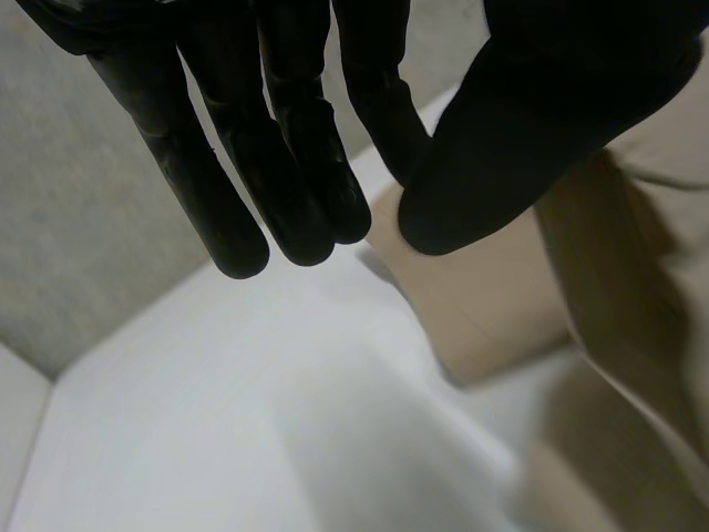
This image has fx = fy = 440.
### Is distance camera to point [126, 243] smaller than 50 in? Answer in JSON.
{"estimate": true}

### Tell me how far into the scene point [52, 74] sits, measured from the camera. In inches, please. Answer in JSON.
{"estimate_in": 23.2}

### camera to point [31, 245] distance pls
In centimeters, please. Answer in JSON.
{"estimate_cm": 63.7}

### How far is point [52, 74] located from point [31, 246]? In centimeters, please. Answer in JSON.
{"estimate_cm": 24.6}

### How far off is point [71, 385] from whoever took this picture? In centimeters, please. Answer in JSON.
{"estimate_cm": 64.1}

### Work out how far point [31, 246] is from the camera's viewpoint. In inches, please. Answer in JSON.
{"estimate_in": 25.1}

